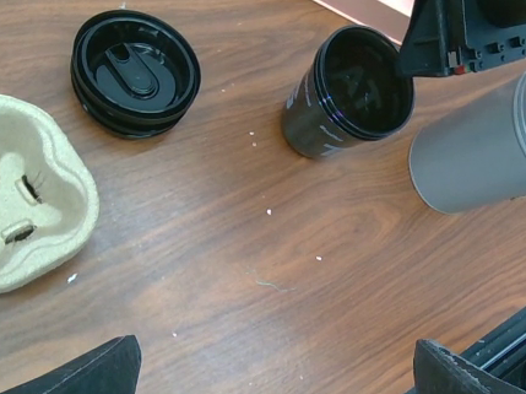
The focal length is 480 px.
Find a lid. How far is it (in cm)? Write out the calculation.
Pixel: (136, 69)
Opposite edges: (98, 122), (164, 23)
Span in pixels = √((164 − 98)² + (122 − 23)²) = 119 px
Physical span ≈ 9.3 cm
Distance = focal length × physical span / span in pixels = 480 × 9.3 / 119 = 37.5 cm
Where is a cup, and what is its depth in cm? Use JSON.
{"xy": [351, 100], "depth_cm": 42.0}
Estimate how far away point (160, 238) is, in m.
0.39
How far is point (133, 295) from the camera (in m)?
0.38
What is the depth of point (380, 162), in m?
0.50
